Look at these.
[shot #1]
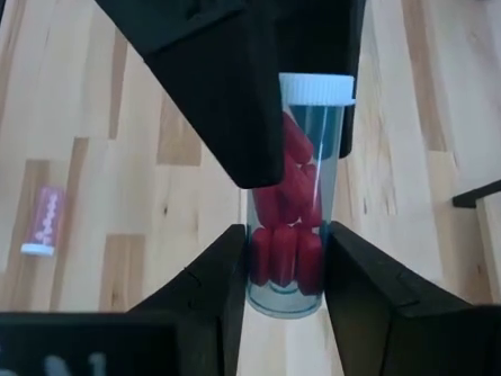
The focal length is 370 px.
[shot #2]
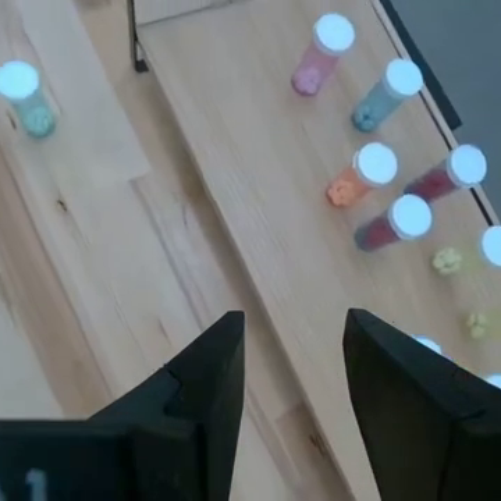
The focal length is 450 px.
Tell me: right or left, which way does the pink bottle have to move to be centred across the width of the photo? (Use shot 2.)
left

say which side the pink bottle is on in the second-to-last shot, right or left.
left

